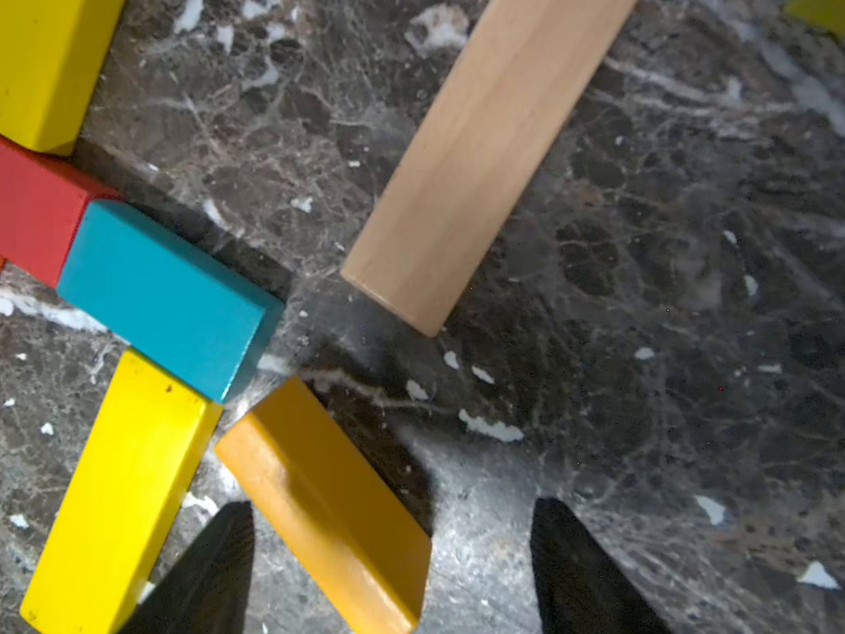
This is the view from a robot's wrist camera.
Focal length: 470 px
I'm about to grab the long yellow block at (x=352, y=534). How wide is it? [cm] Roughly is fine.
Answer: My estimate is 3 cm.
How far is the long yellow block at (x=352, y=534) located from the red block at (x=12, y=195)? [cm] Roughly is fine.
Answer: Roughly 13 cm.
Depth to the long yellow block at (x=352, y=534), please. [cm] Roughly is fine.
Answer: I'd say 11 cm.
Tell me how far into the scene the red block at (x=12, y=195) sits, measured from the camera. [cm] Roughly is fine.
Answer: It's roughly 14 cm from the lens.
